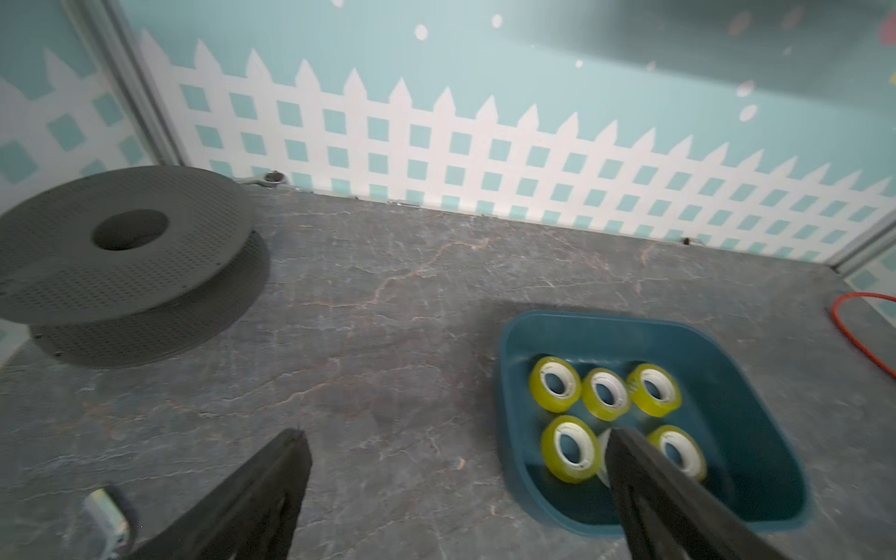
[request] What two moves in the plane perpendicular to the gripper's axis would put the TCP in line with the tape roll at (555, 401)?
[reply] 10.2 centimetres right and 15.7 centimetres down
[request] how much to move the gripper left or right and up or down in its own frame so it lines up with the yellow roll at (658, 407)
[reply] 21.5 centimetres right and 17.7 centimetres down
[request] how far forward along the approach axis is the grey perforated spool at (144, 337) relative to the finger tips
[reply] 17.4 centimetres
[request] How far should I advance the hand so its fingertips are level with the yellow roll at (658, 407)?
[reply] 16.8 centimetres
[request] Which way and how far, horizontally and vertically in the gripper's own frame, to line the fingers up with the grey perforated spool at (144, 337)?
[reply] 28.8 centimetres left and 9.6 centimetres down
